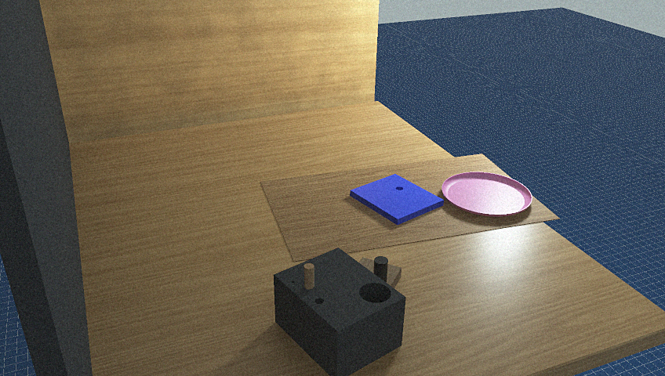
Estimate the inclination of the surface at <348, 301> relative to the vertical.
About 90°
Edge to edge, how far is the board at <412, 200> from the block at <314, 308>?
About 0.205 m
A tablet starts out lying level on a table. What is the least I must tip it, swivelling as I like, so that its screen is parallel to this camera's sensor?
About 62°
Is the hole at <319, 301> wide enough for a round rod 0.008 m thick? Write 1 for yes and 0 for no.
1
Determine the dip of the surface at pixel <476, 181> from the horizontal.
About 3°
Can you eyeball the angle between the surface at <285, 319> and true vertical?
About 0°
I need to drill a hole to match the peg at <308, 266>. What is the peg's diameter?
About 0.012 m
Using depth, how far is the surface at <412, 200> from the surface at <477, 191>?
About 0.134 m
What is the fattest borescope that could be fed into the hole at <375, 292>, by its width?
About 0.038 m
